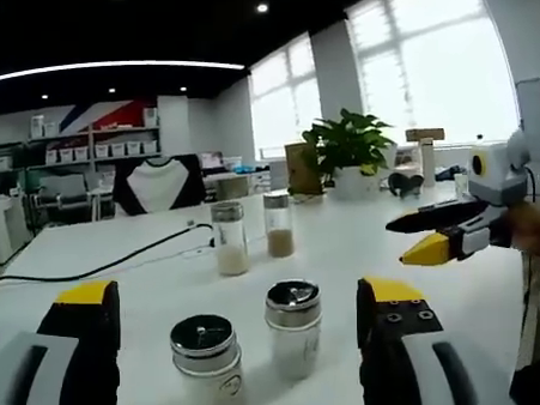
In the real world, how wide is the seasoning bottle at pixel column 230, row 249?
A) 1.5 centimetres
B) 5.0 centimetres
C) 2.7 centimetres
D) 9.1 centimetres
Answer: B) 5.0 centimetres
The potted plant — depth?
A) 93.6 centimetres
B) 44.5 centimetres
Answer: A) 93.6 centimetres
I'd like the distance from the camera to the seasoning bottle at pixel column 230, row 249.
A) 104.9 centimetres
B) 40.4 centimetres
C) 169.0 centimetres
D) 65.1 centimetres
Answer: B) 40.4 centimetres
